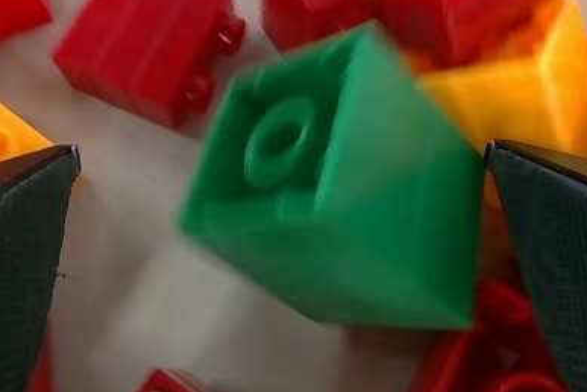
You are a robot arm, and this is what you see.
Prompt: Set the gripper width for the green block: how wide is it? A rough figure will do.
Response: It measures about 48 millimetres.

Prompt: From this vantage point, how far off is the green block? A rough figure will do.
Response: Estimated at 78 millimetres.

